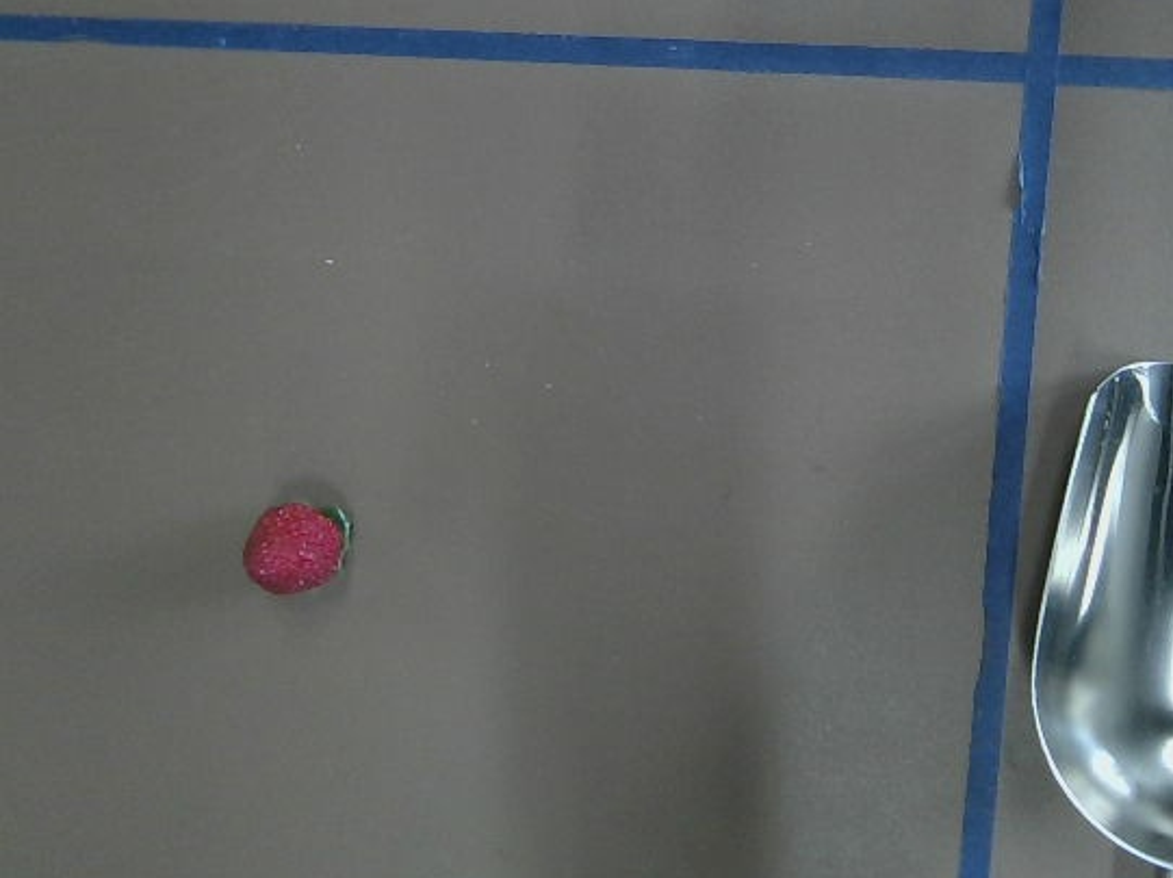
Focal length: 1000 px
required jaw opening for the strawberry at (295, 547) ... 33 mm
